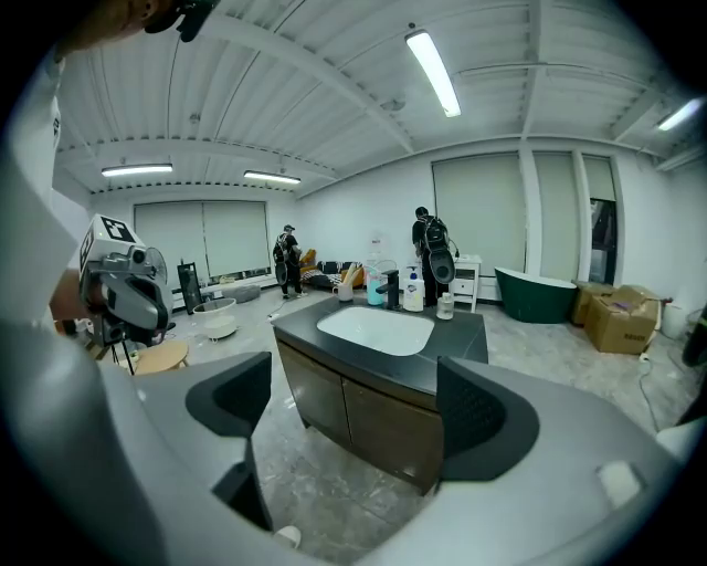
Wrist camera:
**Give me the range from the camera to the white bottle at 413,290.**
Approx. 71.1 cm.

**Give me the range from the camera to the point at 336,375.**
Approx. 49.3 cm.

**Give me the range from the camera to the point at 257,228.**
Approx. 435.8 cm.

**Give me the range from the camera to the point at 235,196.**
Approx. 368.5 cm.

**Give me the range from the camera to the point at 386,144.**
Approx. 262.9 cm.

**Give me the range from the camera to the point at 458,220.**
Approx. 265.6 cm.

